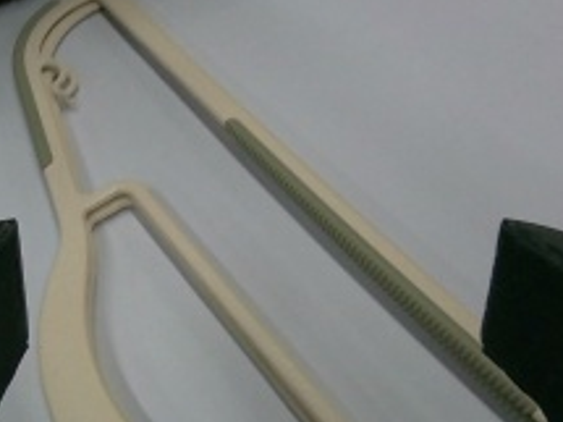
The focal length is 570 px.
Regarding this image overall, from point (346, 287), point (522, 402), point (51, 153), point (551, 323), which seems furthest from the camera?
point (51, 153)

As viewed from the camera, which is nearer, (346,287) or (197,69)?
(346,287)

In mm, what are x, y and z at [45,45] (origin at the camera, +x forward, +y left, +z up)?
(277, 120, 84)

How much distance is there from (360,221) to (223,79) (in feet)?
0.32

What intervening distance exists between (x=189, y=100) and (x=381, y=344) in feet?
0.45

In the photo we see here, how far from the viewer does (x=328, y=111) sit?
25.7 centimetres

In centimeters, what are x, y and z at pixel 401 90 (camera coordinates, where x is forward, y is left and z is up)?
(26.5, -5.3, 5.4)

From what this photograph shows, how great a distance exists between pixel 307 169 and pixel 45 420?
0.444 ft

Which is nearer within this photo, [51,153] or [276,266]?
[276,266]

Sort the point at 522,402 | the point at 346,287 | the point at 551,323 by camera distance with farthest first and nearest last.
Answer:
1. the point at 346,287
2. the point at 522,402
3. the point at 551,323

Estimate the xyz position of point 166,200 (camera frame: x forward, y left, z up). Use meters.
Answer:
(0.227, 0.047, 0.004)

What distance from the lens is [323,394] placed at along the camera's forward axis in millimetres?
184

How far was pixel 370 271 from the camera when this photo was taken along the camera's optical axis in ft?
0.69

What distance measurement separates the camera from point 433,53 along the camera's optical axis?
0.920 feet

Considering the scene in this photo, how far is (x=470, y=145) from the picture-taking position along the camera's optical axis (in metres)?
0.25

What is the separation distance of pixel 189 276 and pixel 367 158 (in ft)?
0.29

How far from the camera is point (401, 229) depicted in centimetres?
22.2

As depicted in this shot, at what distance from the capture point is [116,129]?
0.25m

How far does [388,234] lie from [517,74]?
0.360 ft

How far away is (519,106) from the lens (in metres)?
0.26

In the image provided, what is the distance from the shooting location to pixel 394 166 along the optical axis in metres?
0.24

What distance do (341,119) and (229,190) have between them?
0.06 meters

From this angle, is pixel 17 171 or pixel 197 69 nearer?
pixel 17 171
